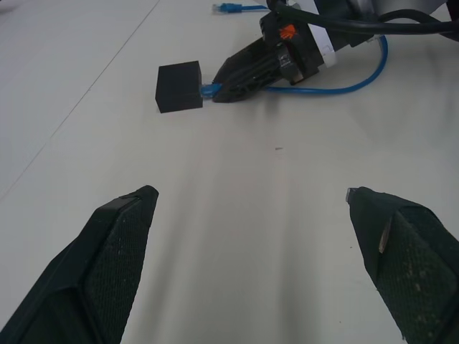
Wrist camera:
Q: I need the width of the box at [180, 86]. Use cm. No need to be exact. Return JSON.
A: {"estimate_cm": 5}
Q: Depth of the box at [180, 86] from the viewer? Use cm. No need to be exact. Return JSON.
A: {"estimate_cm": 28}
